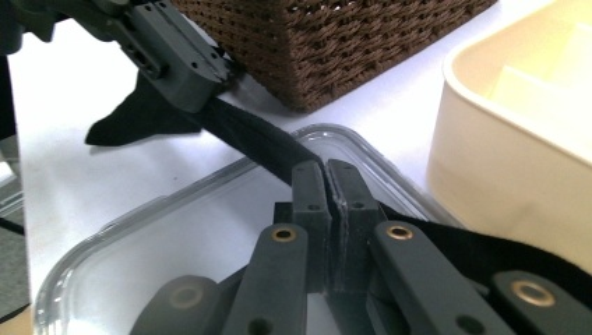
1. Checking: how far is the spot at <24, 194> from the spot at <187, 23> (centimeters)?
About 18.8 cm, straight-line.
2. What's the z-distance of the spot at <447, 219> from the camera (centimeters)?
Maybe 15.8 cm.
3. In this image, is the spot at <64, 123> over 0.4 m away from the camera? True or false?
False
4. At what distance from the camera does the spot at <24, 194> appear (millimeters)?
That's 213 mm.
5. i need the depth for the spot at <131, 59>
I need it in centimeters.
Roughly 12.2 cm.
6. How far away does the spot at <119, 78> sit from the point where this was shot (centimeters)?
Estimated at 29.5 cm.
